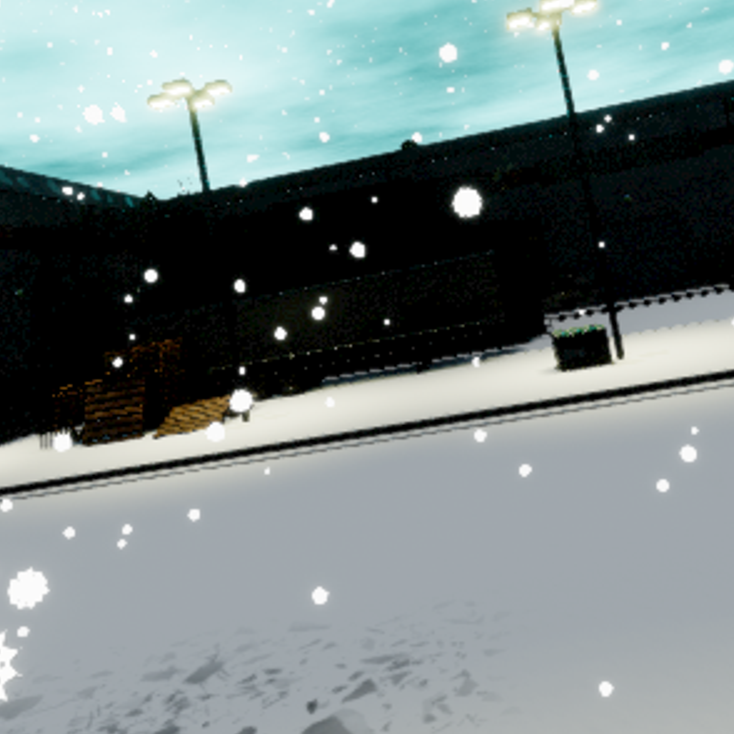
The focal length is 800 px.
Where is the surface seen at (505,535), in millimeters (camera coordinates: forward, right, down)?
(10315, 1710, 2001)

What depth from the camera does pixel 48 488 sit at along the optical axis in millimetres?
19719

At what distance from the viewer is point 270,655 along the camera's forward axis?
26.8 feet

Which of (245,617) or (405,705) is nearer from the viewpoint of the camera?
(405,705)

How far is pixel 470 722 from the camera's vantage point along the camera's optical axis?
632cm

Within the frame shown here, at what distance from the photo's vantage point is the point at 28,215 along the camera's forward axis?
33.9 meters

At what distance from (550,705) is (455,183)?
32710 millimetres

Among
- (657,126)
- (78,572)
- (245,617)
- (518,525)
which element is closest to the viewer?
(245,617)

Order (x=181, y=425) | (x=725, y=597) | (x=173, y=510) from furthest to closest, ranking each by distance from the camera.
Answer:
(x=181, y=425), (x=173, y=510), (x=725, y=597)

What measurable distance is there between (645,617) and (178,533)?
322 inches

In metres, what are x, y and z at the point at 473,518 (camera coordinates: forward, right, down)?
(11.26, 1.43, 1.96)

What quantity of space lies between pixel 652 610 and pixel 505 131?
132ft

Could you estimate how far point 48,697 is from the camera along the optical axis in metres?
8.19

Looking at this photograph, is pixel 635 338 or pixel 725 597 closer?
pixel 725 597

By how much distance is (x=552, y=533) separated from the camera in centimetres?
1007

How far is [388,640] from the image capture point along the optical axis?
314 inches

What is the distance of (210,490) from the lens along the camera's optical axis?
16.3 meters

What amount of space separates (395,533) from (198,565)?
2.76 meters

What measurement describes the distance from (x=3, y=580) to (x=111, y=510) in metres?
3.62

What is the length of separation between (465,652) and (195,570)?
5004 mm

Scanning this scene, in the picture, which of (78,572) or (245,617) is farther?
(78,572)

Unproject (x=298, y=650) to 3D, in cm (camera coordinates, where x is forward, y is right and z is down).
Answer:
(817, -66, 265)

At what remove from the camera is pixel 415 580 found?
9.36 meters
